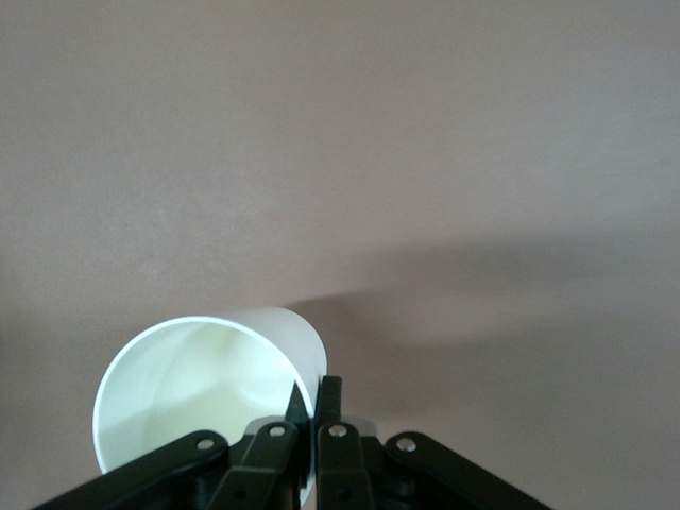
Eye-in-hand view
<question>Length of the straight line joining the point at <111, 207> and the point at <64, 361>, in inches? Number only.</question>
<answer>4.0</answer>
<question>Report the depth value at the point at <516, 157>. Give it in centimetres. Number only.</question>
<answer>24.7</answer>
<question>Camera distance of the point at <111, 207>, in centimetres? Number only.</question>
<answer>25.0</answer>
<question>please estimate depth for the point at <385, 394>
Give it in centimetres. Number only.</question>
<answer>25.3</answer>
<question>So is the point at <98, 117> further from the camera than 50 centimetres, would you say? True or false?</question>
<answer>false</answer>
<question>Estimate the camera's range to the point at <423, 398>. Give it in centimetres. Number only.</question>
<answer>25.3</answer>
